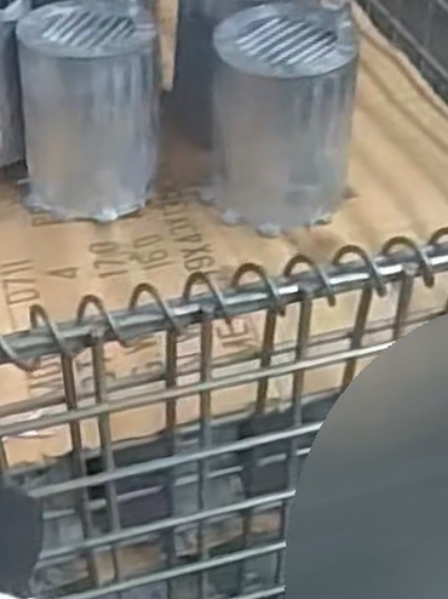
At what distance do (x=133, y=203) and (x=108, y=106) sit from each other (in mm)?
78

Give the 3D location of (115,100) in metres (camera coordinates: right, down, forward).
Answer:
(-0.065, -0.118, 0.561)

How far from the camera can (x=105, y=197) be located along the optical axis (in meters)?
0.61

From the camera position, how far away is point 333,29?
565mm

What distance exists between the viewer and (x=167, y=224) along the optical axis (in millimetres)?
616

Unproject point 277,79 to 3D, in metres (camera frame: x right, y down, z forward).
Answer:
(0.030, -0.123, 0.536)

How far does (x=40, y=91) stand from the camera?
569 millimetres

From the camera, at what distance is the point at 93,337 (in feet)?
1.35

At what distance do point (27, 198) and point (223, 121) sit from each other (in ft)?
0.46

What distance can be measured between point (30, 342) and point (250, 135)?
0.24 metres

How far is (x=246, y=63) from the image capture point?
54.5cm

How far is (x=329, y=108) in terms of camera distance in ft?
1.84

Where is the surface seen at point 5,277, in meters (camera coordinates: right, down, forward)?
(-0.135, -0.014, 0.577)

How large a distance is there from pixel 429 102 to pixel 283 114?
0.642 ft

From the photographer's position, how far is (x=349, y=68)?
0.55m

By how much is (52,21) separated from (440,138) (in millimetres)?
276

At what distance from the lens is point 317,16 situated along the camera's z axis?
0.58 m
